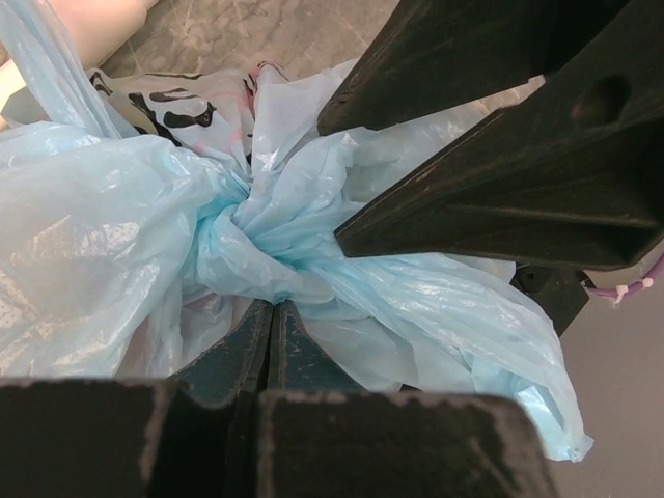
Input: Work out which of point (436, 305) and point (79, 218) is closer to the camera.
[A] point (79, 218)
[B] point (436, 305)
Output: A
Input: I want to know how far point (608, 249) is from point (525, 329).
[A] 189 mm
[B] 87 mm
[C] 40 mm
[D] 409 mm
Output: C
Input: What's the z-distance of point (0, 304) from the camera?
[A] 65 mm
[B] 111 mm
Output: B
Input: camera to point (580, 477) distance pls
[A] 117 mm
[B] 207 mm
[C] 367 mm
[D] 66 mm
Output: C
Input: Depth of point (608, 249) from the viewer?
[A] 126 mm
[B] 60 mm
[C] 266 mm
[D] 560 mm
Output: A
